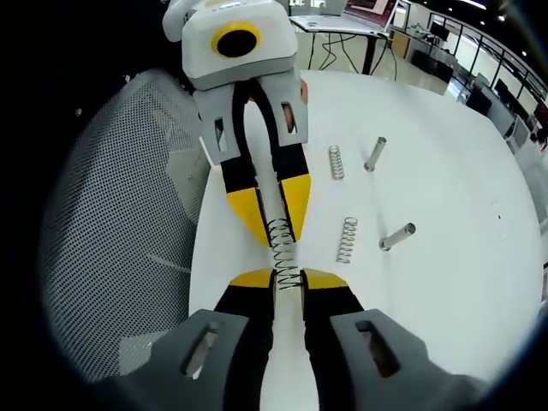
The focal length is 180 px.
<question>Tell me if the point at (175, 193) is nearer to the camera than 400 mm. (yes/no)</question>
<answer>yes</answer>
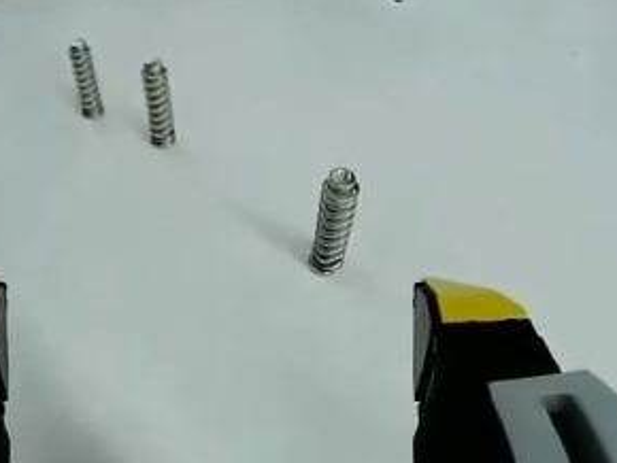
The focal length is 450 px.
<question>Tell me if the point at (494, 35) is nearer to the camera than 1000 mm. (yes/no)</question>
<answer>yes</answer>
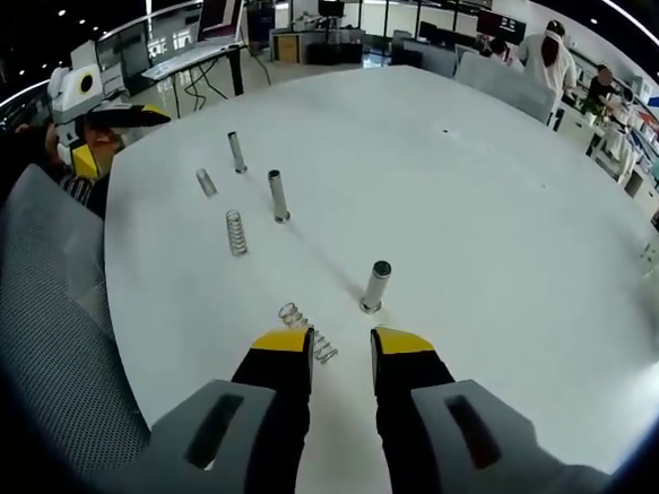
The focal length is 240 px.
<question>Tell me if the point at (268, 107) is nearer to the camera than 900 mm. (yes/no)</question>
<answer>yes</answer>
